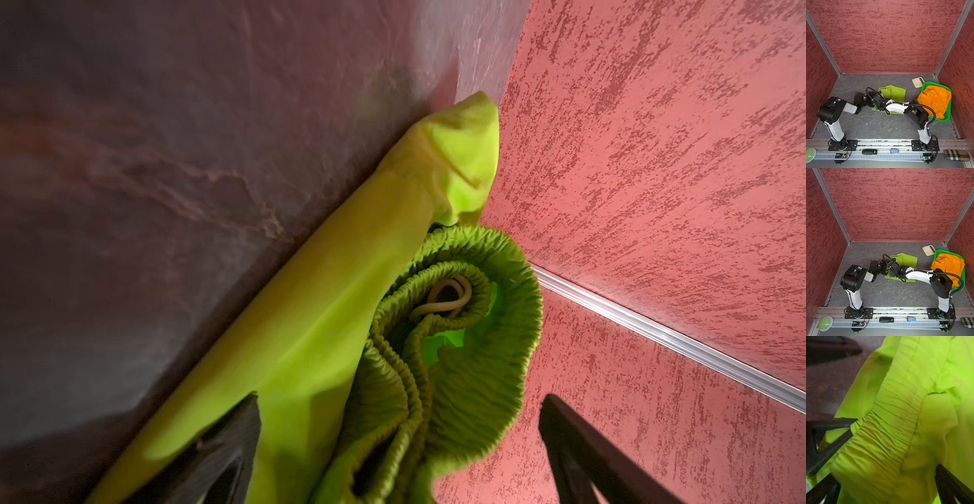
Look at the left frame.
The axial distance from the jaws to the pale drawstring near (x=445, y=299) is 0.06 m.
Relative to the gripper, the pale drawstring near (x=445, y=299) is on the right.
